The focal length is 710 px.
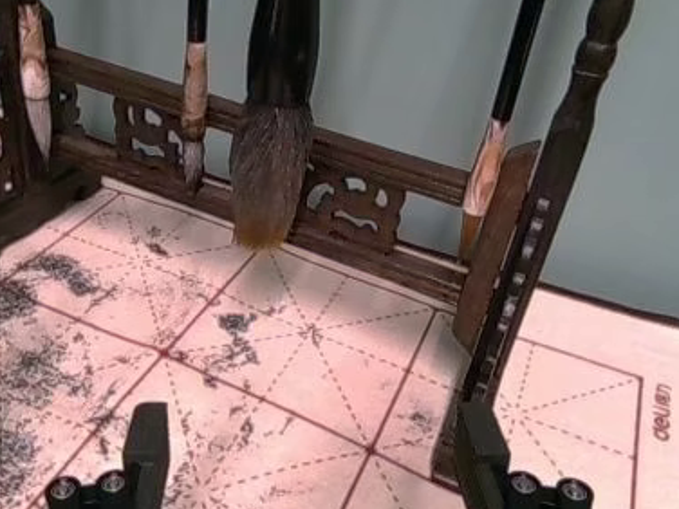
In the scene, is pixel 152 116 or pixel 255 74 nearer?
pixel 255 74

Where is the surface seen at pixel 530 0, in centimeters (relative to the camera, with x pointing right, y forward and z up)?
(5.6, 21.0, 7.5)

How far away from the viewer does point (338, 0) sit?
0.35 metres

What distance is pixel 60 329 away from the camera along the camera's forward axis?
0.31 metres

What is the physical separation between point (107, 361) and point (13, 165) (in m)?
0.11

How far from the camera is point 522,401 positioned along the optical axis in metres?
0.32

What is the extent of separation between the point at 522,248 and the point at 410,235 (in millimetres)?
115

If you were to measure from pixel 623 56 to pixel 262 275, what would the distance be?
0.644 feet

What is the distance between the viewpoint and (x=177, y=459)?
269 mm

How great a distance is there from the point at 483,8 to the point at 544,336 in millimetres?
158

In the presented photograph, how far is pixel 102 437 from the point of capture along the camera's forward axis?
10.70 inches

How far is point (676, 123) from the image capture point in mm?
329

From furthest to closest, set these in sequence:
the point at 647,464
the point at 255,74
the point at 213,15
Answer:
the point at 213,15, the point at 647,464, the point at 255,74

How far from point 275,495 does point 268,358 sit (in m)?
0.07

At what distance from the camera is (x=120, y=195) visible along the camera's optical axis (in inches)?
15.71

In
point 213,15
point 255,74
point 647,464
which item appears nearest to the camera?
point 255,74

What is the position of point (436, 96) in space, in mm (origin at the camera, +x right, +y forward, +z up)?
(48, 361, 81)

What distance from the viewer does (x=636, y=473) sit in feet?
0.96

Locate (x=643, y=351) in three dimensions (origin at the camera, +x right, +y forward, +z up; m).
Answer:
(0.142, 0.349, -0.045)

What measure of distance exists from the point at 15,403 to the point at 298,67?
6.83 inches

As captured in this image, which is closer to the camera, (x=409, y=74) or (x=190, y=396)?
(x=190, y=396)

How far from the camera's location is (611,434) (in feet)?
1.01
